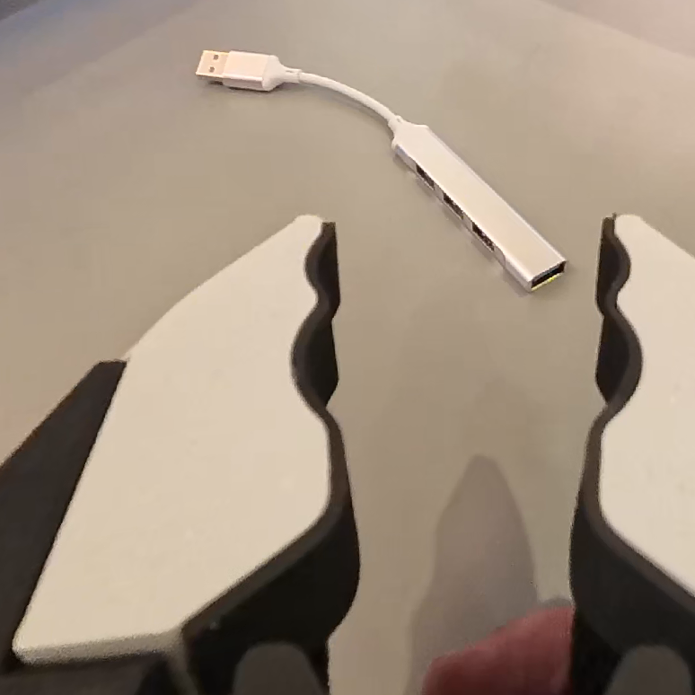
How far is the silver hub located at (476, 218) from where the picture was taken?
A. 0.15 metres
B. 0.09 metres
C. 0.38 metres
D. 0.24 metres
D

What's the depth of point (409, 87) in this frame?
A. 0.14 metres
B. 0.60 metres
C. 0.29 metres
C

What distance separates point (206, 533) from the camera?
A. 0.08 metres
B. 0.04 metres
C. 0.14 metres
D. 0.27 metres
A

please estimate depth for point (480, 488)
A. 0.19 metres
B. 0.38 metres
A

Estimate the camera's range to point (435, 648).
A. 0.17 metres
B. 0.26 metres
A

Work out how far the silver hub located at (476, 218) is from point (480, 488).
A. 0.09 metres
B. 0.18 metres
A

